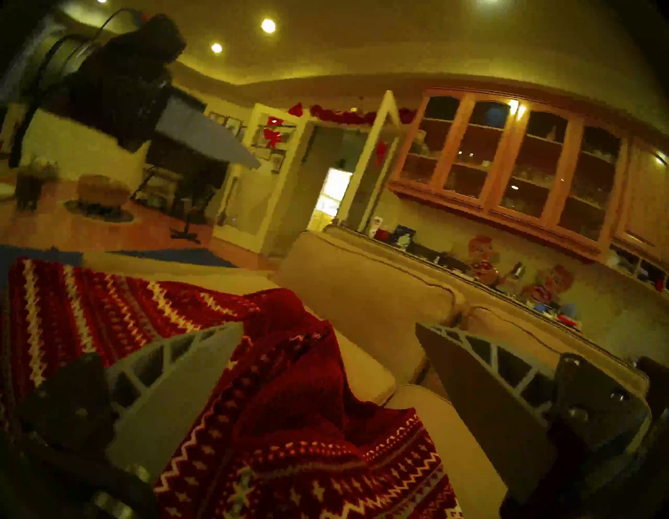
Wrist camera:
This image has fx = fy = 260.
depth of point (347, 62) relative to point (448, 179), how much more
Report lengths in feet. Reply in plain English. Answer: Depth-wise, point (347, 62) exceeds point (448, 179) by 1.6 feet.
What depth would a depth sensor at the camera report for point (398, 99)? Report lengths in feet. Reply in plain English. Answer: The depth of point (398, 99) is 8.4 feet.
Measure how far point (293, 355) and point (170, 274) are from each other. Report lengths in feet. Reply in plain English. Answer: The estimated distance from point (170, 274) to point (293, 355) is 1.7 feet.
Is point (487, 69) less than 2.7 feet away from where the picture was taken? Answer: No.
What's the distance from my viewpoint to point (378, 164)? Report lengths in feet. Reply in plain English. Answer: The range from the camera to point (378, 164) is 7.9 feet.
